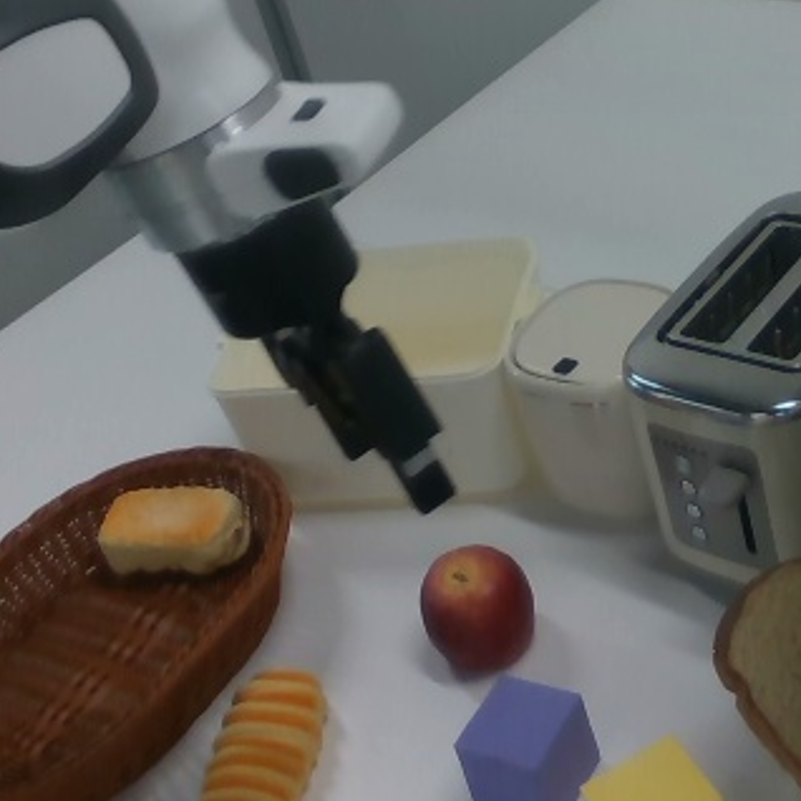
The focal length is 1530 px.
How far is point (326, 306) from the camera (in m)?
0.702
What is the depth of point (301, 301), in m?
0.696
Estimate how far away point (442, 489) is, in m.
0.731
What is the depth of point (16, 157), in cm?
57.9
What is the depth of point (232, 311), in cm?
69.7
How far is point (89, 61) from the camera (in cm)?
59.7
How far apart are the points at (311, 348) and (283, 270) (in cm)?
4.4
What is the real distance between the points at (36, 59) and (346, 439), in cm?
29.7
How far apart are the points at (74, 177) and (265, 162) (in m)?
0.083
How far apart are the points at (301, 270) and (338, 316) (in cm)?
2.9
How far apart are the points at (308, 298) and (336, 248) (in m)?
0.028
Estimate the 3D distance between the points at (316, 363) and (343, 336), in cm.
2.3
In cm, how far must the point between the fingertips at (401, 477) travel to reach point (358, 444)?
4.4
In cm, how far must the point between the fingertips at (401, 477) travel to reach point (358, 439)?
4.5
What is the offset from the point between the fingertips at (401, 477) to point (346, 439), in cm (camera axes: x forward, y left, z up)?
2.9, 3.3, 1.6
